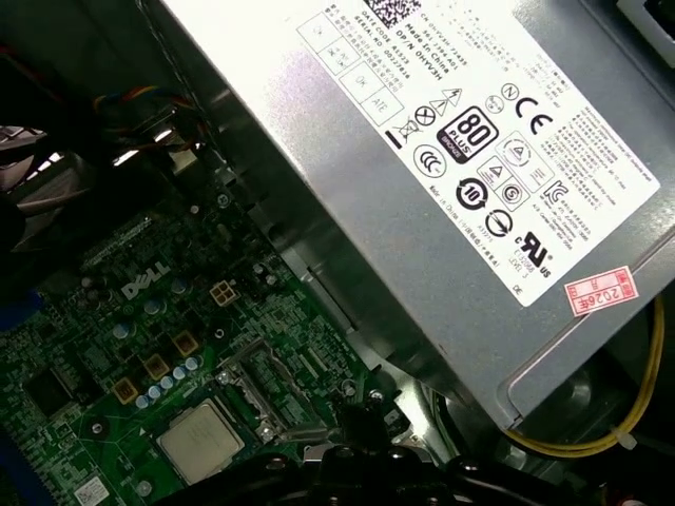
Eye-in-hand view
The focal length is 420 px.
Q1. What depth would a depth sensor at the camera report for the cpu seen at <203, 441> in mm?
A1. I'd say 205 millimetres.

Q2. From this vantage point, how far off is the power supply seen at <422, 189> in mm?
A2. Roughly 87 millimetres.

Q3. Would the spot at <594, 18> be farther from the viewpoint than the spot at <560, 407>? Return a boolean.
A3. false

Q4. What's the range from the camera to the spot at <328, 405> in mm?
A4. Roughly 218 millimetres.

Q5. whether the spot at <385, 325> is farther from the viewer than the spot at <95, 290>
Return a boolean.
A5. false

